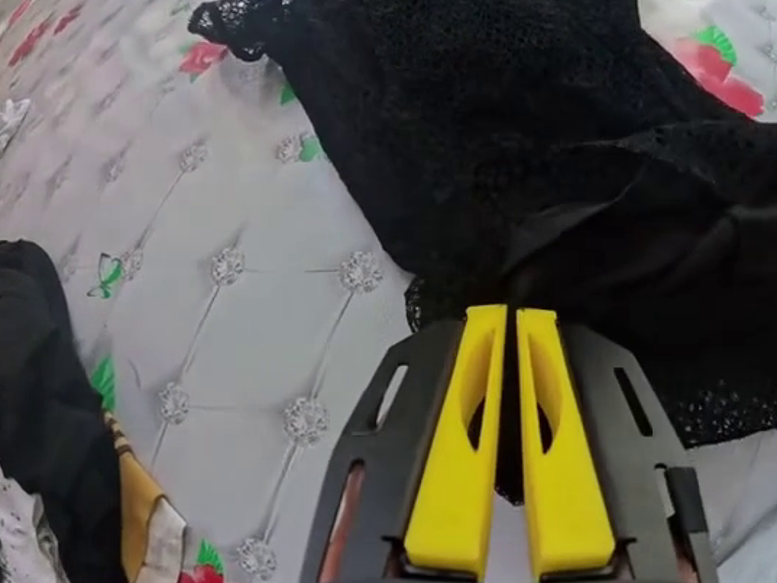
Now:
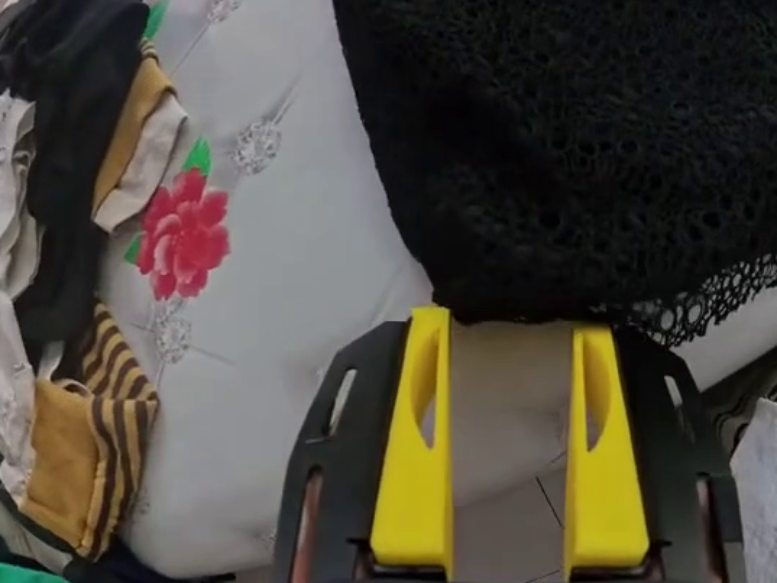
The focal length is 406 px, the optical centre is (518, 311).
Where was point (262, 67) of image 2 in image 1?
[235, 487]
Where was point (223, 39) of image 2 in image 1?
[188, 444]
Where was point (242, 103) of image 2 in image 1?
[230, 518]
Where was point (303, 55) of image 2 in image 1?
[267, 483]
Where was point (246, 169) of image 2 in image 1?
[256, 575]
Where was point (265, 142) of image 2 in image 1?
[264, 556]
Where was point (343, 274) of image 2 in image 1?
out of view
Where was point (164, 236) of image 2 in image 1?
out of view
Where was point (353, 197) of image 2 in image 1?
out of view
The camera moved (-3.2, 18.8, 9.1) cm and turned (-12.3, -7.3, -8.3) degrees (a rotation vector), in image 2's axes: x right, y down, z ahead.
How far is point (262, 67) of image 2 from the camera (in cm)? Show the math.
In image 1: (235, 487)
Lens distortion: too large to triangulate
Depth ≈ 18.8 cm
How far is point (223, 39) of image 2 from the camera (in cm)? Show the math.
In image 1: (188, 444)
Lens distortion: too large to triangulate
Depth ≈ 18.9 cm
